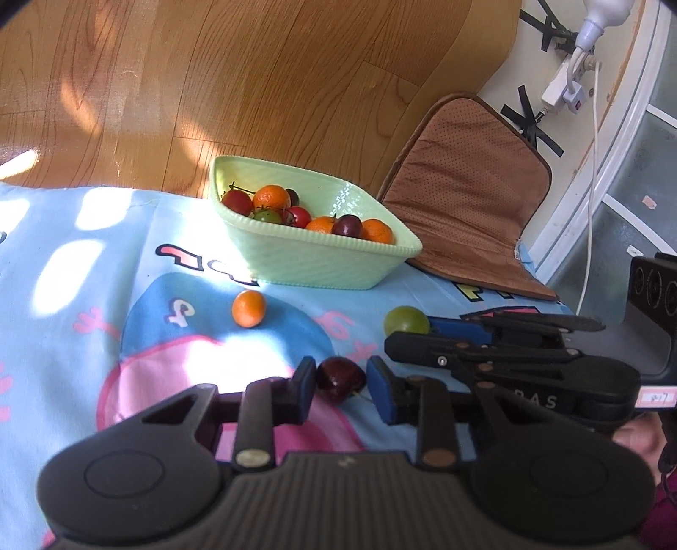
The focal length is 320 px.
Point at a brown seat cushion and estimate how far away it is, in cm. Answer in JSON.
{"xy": [469, 186], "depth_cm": 45.9}
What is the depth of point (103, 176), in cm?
25.2
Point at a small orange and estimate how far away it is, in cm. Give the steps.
Position in the image: (249, 308)
Opposite edges: (248, 290), (248, 328)
Size in the image = 328 − 290 = 38 px
True size ≈ 2.2 cm
Depth = focal length × true size ÷ size in the image = 320 × 2.2 ÷ 38 = 18.5 cm
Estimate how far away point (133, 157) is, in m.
0.27
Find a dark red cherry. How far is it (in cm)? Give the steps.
Position in the image: (338, 379)
Opposite edges: (327, 359), (350, 396)
Size in the image = √((350 − 327)² + (396 − 359)²) = 44 px
True size ≈ 2.1 cm
Depth = focal length × true size ÷ size in the image = 320 × 2.1 ÷ 44 = 15.3 cm
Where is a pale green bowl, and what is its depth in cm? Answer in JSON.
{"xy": [321, 262], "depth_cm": 22.4}
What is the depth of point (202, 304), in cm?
18.0
